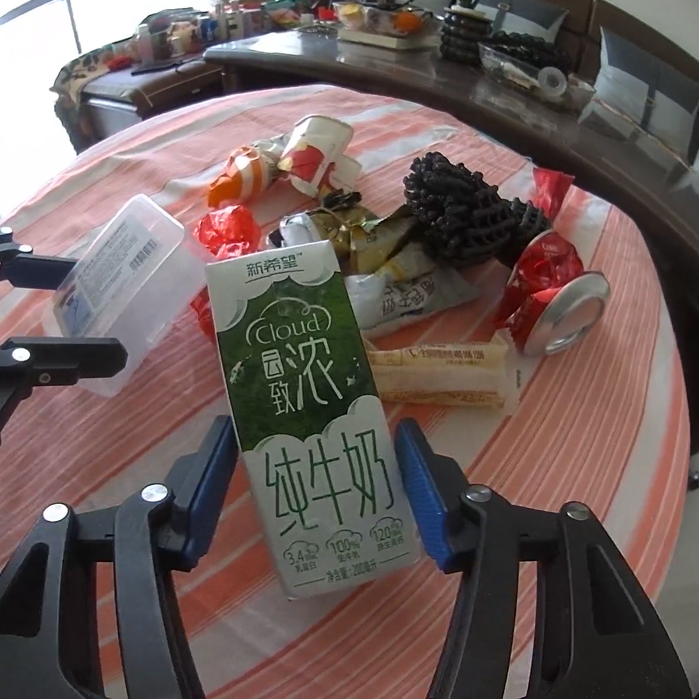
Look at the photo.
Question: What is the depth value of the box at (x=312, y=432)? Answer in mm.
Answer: Estimated at 104 mm.

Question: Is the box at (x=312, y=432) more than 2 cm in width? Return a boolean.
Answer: True

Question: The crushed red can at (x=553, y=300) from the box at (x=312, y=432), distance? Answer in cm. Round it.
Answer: 13 cm or so.

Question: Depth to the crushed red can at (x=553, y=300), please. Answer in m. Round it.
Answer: About 0.14 m from the camera.

